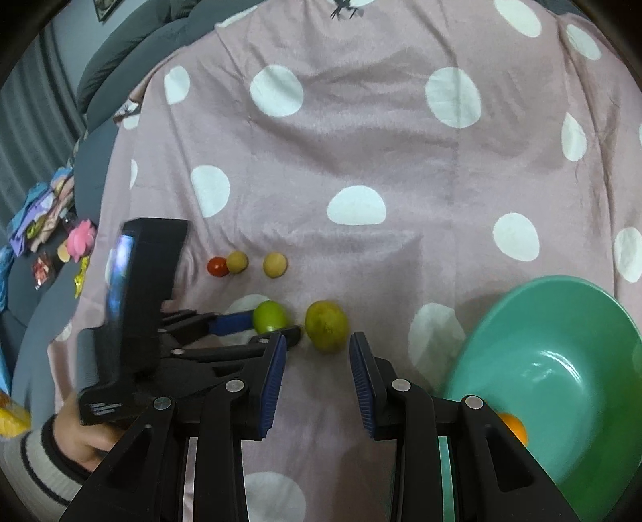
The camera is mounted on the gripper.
the yellowish fruit at (326,321) vs the pink bedspread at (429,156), which is further away
A. the yellowish fruit
B. the pink bedspread
Answer:
B.
What width must the gripper clear to close on the yellowish fruit at (326,321)?
A. 1.4 inches
B. 0.9 inches
Answer:
A.
